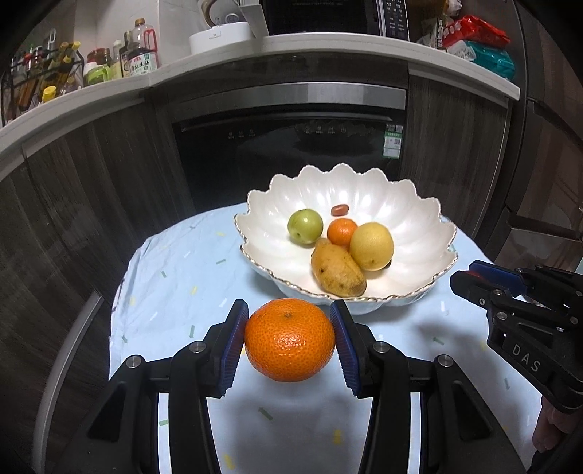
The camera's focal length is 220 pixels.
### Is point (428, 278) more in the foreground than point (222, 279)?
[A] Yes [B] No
A

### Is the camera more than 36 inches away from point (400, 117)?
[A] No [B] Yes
A

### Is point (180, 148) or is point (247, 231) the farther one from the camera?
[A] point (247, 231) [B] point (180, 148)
B

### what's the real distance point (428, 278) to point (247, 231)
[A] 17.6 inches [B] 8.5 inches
B

